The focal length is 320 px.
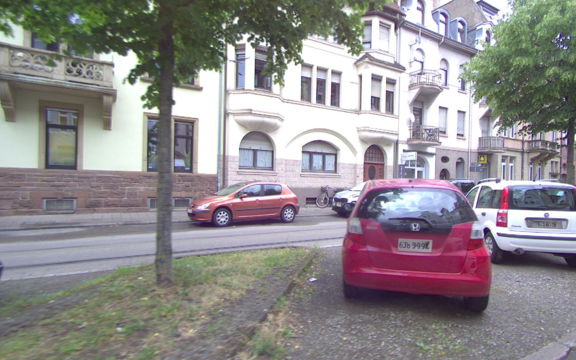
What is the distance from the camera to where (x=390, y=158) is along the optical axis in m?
20.5

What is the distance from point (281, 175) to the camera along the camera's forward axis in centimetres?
1648

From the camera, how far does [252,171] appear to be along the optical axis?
15.7 metres

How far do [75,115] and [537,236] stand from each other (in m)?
14.6

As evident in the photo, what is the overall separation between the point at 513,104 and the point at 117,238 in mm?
11312

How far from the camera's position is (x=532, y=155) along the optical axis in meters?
29.9

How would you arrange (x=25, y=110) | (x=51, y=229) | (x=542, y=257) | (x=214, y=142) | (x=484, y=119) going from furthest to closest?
(x=484, y=119) > (x=214, y=142) > (x=25, y=110) > (x=51, y=229) > (x=542, y=257)

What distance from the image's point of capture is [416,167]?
24452mm

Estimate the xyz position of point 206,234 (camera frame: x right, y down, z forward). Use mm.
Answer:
(-2118, 1383, 8372)

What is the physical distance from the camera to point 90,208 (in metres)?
12.4

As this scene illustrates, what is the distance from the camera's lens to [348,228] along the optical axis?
12.7ft

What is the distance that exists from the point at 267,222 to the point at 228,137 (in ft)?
17.7

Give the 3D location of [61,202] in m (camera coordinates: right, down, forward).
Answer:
(-8.50, 0.80, 12.09)

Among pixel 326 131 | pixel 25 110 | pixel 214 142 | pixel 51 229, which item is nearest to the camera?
pixel 51 229

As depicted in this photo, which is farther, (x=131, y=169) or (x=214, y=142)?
(x=214, y=142)

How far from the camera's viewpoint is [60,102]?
12023 mm

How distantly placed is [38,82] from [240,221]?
8.21 meters

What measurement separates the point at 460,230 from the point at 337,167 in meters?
15.3

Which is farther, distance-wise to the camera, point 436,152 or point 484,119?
point 484,119

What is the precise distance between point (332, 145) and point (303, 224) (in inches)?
352

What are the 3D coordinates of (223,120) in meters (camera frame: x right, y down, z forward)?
(-3.02, -2.69, 14.96)

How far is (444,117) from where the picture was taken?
23.6 meters
